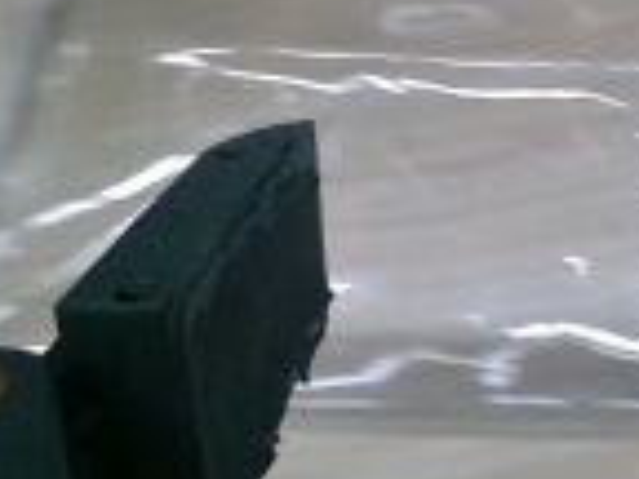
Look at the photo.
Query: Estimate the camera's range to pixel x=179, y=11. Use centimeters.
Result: 27.4 centimeters
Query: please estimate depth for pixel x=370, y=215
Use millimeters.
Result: 229 millimeters
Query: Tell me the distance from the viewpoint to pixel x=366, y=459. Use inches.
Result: 7.9 inches
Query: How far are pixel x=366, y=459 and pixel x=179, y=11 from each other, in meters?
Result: 0.138 meters
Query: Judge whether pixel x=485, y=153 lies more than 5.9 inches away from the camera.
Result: yes
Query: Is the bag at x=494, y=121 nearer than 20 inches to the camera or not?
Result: yes
